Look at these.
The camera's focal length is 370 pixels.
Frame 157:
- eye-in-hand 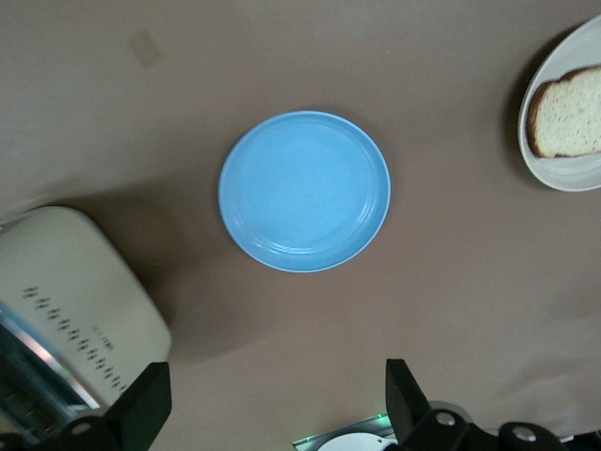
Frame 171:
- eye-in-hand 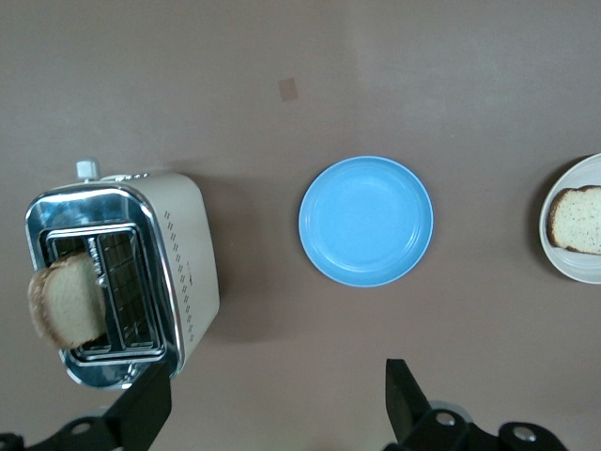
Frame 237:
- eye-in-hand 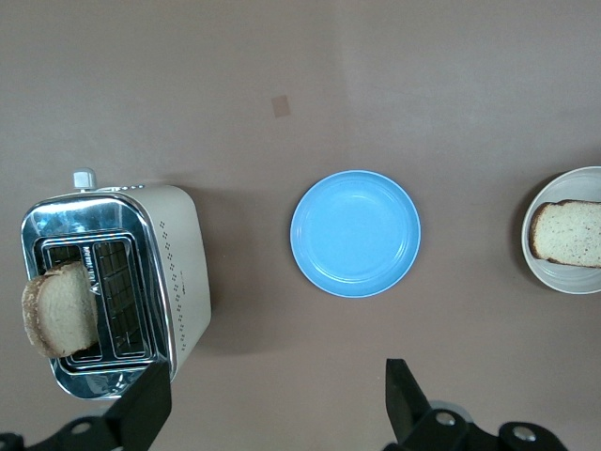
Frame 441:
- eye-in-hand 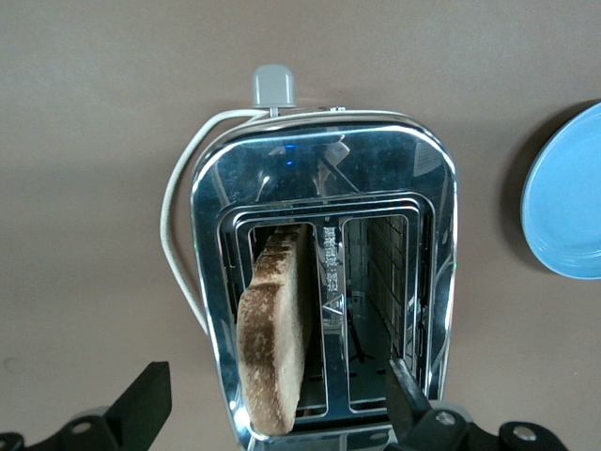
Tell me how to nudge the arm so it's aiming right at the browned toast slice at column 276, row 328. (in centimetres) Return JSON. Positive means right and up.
{"right_cm": -0.3, "up_cm": 1.3}
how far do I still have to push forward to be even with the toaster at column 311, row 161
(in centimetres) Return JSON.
{"estimate_cm": 3.1}
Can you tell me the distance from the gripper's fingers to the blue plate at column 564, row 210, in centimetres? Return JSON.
{"estimate_cm": 38.4}
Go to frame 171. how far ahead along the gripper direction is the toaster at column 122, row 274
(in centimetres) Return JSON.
{"estimate_cm": 27.2}
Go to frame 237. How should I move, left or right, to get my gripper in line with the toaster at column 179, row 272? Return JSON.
{"estimate": "left"}
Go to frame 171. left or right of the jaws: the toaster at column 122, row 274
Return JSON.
{"estimate": "left"}
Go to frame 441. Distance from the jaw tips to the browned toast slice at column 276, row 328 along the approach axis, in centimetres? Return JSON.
{"estimate_cm": 1.4}
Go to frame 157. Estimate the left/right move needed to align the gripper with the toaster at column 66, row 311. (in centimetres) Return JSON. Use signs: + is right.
{"right_cm": -20.8}
